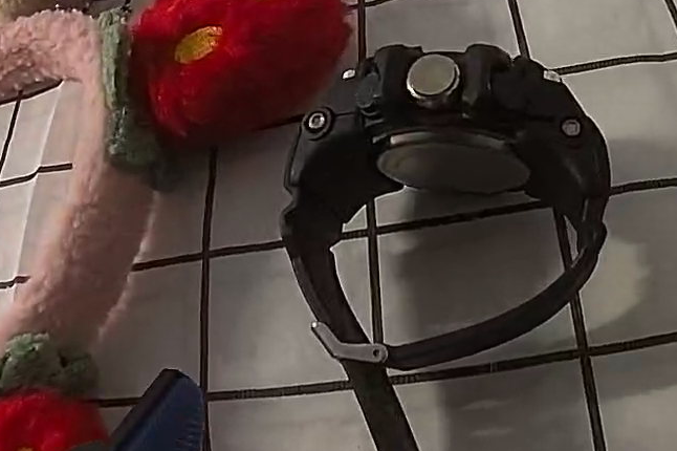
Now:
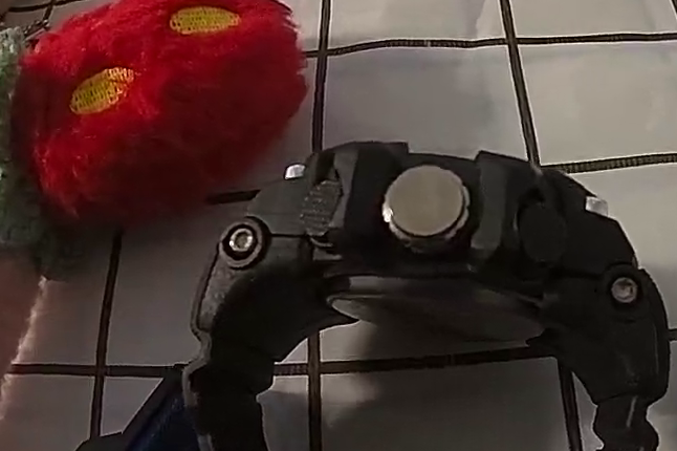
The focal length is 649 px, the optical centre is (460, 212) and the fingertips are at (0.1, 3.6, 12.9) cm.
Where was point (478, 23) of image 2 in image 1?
out of view
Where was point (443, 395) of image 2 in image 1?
[468, 240]
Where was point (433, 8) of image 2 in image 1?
out of view
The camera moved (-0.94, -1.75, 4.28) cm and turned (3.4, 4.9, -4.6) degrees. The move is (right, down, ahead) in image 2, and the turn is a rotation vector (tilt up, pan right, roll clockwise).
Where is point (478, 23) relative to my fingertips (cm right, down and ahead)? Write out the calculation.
Match in image 1: out of view, so can't triangulate
Estimated depth ≈ 15.8 cm
Right of the camera = (x − centre x) × depth ÷ focal length = (478 − 460) × 15.8 ÷ 649 = 0.4 cm
Down from the camera = (y − centre y) × depth ÷ focal length = (23 − 212) × 15.8 ÷ 649 = -4.6 cm
Offset = (right, down, depth) − fingertips = (0.4, -4.6, 15.8) − (0.1, 3.6, 12.9) = (0.3, -8.2, 2.9) cm
Is that point where the fingertips would close? no
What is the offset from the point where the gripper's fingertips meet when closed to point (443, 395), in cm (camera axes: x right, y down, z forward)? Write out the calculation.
Match in image 1: (468, 240)
Lens distortion: small
With the camera's turn undone = (468, 240) rotated by (-3.4, -4.9, 4.6) degrees = (409, 277)
Disparity in y = 277 − 395 = -118 px
Pixels from centre = 277 − 212 = 65 px
Depth = (focal length × move down − pixels from centre × move ahead) ÷ disparity = (649 × (-1.75) − 65 × 4.28) ÷ (-118) = (-1135.75 − 278.2) ÷ (-118) = -1413.95 ÷ (-118) = 12.0 cm
Right of the camera = (x − centre x) × depth ÷ focal length = (443 − 460) × 12.0 ÷ 649 = -0.3 cm
Down from the camera = (y − centre y) × depth ÷ focal length = (395 − 212) × 12.0 ÷ 649 = 3.4 cm
Offset = (right, down, depth) − fingertips = (-0.3, 3.4, 12.0) − (0.1, 3.6, 12.9) = (-0.4, -0.2, -0.9) cm
Is that point where the fingertips would close? yes
